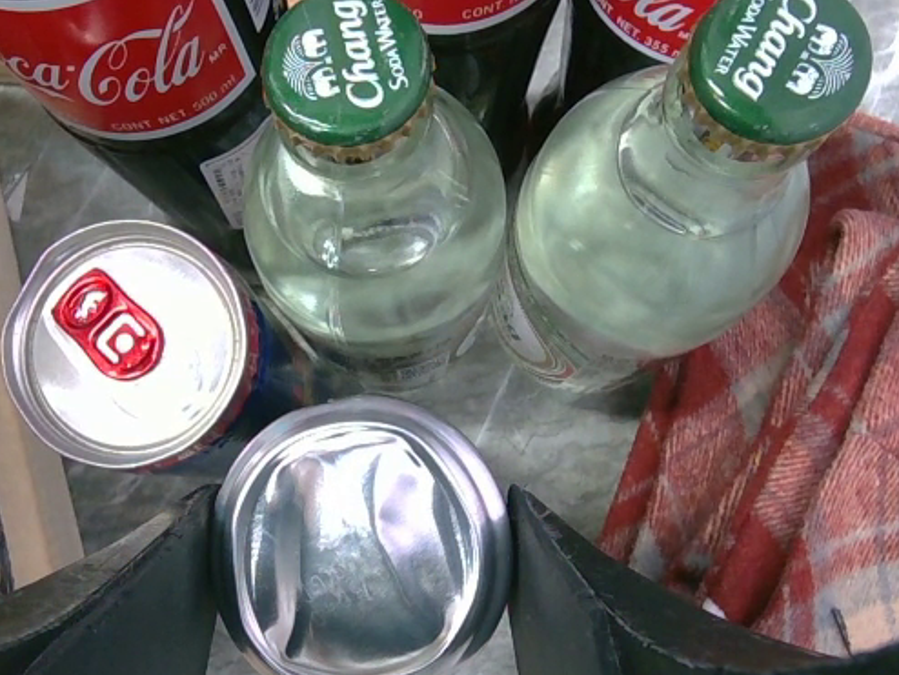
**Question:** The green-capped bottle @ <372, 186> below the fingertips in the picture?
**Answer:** Nope.

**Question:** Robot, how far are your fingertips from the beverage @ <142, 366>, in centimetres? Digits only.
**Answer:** 5.3

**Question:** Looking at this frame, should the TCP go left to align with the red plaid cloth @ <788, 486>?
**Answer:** Nope.

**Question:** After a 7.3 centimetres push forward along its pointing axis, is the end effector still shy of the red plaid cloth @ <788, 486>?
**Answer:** Nope.

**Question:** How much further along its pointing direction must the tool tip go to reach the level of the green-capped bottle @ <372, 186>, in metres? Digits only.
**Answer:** 0.035

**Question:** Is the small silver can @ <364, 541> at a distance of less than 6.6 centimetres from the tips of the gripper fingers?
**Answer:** Yep.

